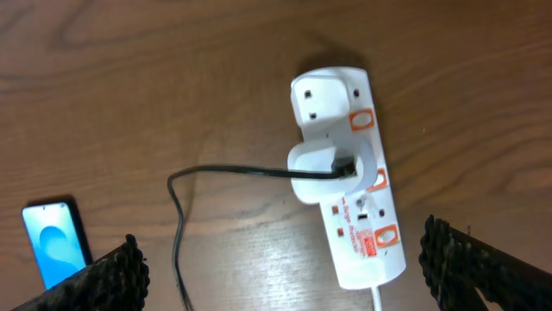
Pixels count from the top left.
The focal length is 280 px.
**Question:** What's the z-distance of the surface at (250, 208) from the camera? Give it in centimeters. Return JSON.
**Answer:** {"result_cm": 29.8}

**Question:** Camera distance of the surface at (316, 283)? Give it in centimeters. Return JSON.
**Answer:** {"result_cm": 30.0}

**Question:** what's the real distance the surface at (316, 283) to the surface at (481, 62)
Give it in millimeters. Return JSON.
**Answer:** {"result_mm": 263}

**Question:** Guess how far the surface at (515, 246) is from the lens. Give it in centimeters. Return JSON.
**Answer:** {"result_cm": 26.0}

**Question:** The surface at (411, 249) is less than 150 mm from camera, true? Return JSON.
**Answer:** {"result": false}

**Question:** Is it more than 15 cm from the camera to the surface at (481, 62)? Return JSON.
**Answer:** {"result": true}

